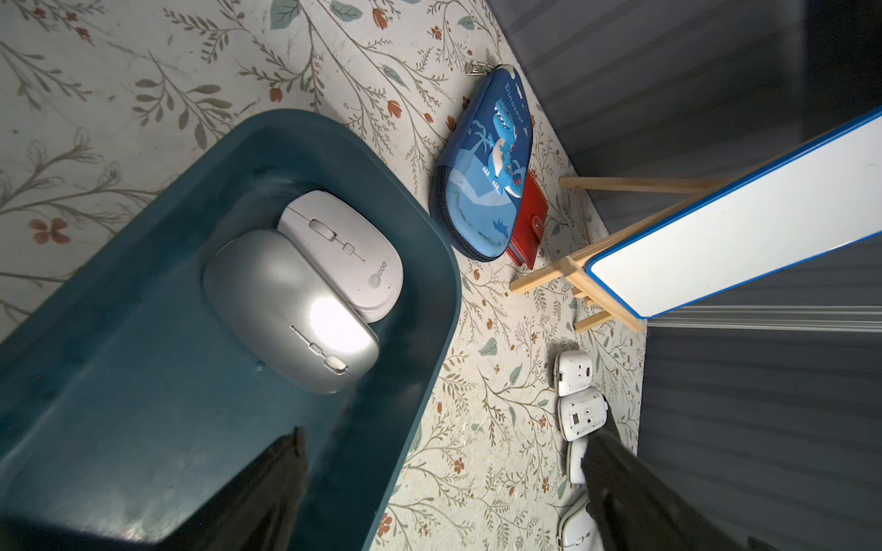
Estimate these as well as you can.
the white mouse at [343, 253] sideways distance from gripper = 6.4cm left.
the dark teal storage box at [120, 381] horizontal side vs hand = Left.
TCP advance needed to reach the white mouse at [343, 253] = 12.6cm.
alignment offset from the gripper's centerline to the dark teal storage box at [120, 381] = 15.5cm left and 2.2cm down.
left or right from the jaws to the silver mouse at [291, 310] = Left.
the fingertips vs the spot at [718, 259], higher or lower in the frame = Lower.
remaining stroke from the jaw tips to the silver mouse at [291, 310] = 8.1cm.
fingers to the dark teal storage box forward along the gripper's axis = 4.9cm.
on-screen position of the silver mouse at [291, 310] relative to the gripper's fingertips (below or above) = Above.
